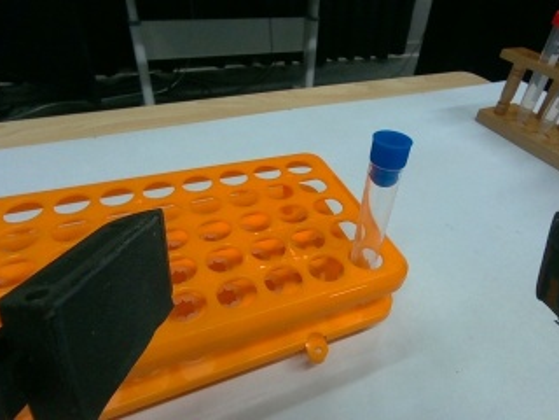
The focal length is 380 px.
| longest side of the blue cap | 23 millimeters |
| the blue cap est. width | 14 millimeters |
